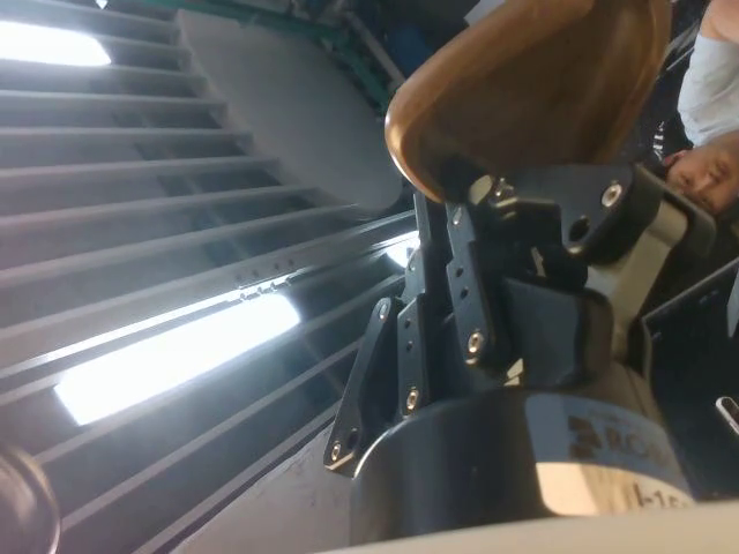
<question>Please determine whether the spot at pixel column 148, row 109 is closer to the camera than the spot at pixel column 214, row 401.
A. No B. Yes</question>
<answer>A.</answer>
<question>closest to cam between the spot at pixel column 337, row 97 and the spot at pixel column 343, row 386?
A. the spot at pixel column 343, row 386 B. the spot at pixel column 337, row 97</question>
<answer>A.</answer>
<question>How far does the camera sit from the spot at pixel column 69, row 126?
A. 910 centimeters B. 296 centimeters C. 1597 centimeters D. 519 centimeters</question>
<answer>B.</answer>
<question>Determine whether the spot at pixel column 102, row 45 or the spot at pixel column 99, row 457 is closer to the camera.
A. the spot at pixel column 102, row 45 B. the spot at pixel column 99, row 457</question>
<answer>B.</answer>
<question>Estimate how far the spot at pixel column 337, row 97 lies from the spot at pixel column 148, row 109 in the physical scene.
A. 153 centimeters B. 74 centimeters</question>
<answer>A.</answer>
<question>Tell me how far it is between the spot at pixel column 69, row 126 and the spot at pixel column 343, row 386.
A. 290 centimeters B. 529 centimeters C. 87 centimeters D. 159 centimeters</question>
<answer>D.</answer>
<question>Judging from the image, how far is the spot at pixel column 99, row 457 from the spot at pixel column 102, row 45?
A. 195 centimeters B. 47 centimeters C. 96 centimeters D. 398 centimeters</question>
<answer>A.</answer>
